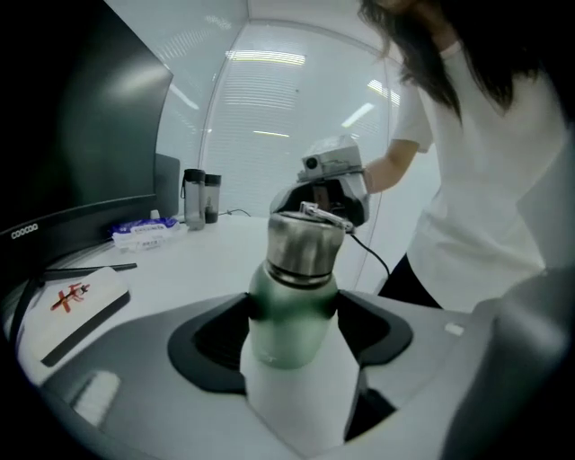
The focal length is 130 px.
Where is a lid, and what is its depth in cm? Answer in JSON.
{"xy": [304, 244], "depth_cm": 8.9}
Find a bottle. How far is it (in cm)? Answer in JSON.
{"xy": [292, 287], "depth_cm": 8.9}
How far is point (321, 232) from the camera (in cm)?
9.0
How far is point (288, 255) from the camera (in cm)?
9.0
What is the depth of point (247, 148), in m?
0.68
